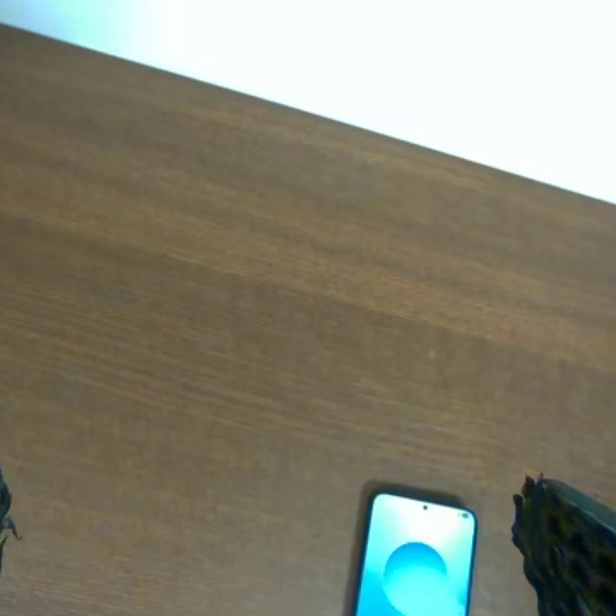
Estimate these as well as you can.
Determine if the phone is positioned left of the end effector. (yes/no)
No

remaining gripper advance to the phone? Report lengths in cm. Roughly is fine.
Still 18 centimeters.

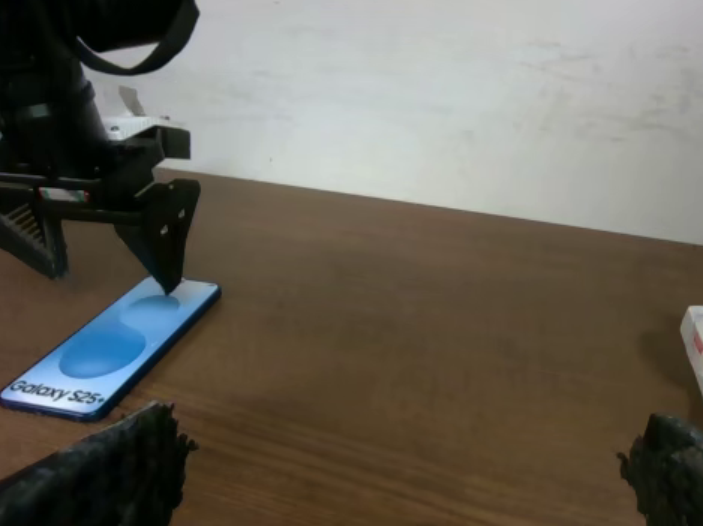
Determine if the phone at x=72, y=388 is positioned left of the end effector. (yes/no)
Yes

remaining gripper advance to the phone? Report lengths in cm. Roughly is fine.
Still 18 centimeters.

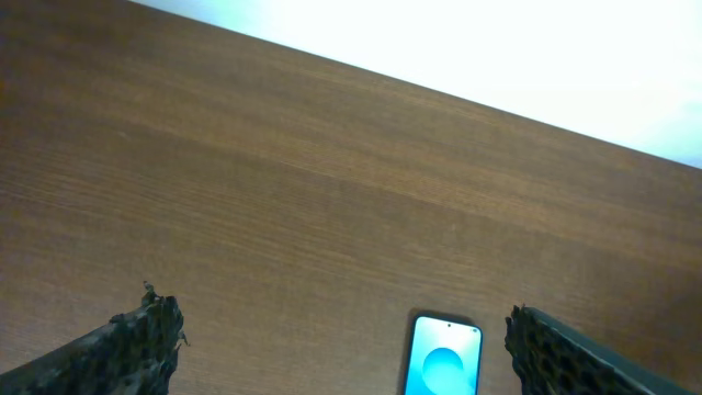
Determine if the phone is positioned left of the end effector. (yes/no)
No

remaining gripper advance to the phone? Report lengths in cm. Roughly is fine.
Still 18 centimeters.

